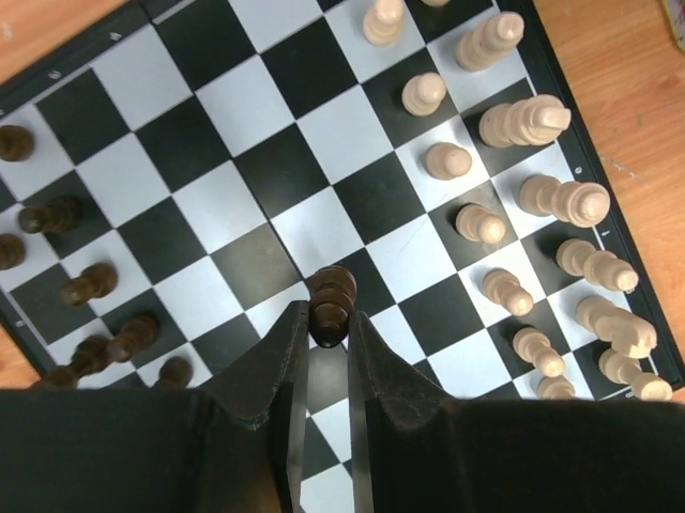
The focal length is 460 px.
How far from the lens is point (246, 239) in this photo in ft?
0.689

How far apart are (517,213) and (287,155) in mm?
106

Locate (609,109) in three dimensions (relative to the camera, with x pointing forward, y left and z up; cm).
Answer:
(21.6, -12.4, 6.8)

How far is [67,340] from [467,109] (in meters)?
0.215

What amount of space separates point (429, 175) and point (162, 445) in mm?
188

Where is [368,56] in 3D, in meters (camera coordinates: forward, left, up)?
(0.194, -0.011, 0.084)

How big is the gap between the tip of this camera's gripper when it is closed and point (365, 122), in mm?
94

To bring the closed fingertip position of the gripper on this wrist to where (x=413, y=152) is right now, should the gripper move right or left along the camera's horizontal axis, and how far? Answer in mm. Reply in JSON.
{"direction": "right", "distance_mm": 35}

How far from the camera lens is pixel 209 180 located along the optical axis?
20.4 centimetres

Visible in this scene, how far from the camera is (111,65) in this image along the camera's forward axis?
193 millimetres

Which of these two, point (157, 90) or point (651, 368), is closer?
point (157, 90)

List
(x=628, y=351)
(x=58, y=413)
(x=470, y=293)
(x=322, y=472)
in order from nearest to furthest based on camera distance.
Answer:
(x=58, y=413) < (x=628, y=351) < (x=470, y=293) < (x=322, y=472)

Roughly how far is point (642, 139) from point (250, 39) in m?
0.185

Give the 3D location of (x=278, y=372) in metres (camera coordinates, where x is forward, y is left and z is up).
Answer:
(0.089, 0.012, -0.022)

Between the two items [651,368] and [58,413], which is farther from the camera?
[651,368]

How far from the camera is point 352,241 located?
21.1 centimetres

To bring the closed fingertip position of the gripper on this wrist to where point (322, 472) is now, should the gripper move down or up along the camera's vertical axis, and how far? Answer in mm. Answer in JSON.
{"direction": "down", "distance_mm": 92}

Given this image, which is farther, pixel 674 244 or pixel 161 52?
pixel 674 244

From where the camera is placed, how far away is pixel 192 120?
0.652ft

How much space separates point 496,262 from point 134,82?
0.179m

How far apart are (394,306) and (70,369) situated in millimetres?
144

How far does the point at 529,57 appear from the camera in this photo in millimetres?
195

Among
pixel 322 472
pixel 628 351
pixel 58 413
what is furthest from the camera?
pixel 322 472

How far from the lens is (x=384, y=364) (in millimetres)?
94

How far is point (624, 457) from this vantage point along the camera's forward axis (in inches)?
1.23

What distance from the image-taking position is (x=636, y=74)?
0.213 meters

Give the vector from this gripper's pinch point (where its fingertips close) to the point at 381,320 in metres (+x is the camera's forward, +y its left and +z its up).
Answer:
(0.070, -0.023, -0.010)
